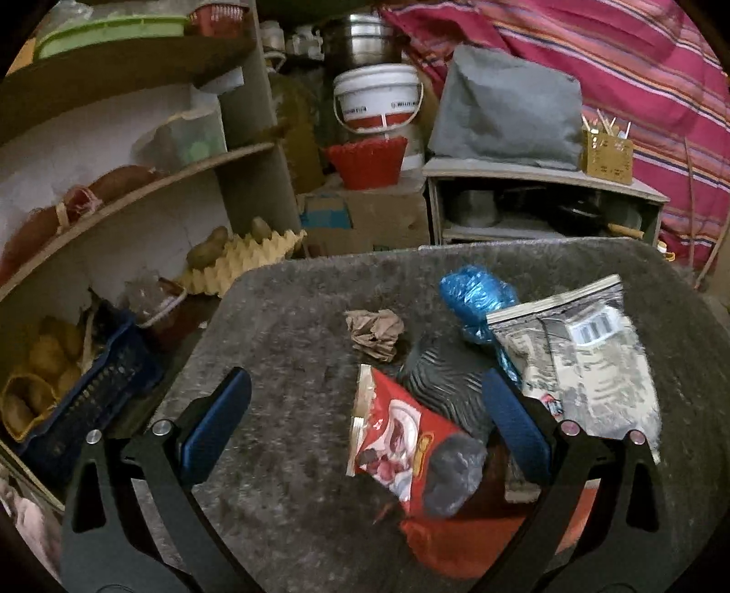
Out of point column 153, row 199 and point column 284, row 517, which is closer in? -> Point column 284, row 517.
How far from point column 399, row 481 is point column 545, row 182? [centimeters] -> 88.4 cm.
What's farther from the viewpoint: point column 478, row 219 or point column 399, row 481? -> Point column 478, row 219.
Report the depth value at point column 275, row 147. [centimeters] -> 63.3 cm.
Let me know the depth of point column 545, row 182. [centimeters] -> 68.5 cm.
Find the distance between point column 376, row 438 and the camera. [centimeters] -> 15.2 cm.
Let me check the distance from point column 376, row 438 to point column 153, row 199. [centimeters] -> 75.6 cm.
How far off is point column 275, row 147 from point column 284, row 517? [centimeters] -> 74.0 cm.
